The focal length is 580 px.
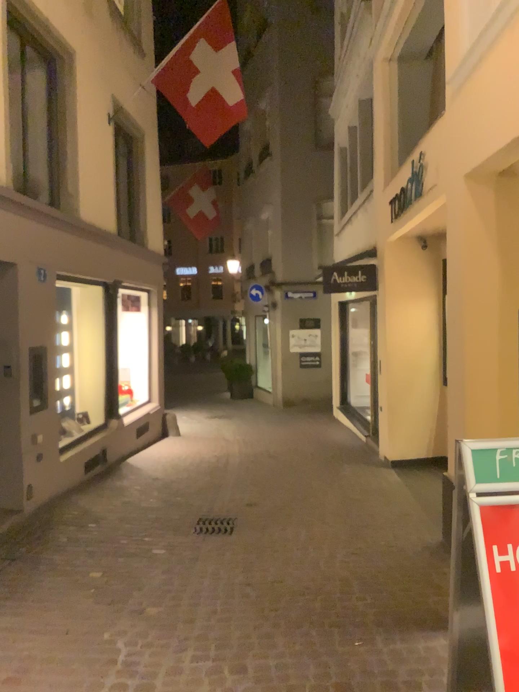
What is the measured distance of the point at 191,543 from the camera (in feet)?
15.1

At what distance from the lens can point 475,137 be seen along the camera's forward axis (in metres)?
3.59

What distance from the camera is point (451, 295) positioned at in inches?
167

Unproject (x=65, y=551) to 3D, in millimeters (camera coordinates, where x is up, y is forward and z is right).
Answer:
(-1624, 4426, -1475)

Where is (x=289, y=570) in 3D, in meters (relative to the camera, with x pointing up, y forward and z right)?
(-1.61, 4.02, 0.21)

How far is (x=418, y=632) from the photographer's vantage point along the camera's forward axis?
310cm

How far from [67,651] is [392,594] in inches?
74.5

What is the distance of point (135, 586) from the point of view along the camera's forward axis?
3.80 meters

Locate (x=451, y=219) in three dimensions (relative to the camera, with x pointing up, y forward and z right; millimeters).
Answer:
(862, 4188, 1392)

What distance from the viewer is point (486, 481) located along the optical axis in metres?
2.04

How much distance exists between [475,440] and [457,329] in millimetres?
2252

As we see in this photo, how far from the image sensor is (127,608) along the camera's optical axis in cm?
349

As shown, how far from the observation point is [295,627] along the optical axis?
3.23 meters

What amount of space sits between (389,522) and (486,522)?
3074 millimetres

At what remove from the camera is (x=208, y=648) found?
3.04 meters
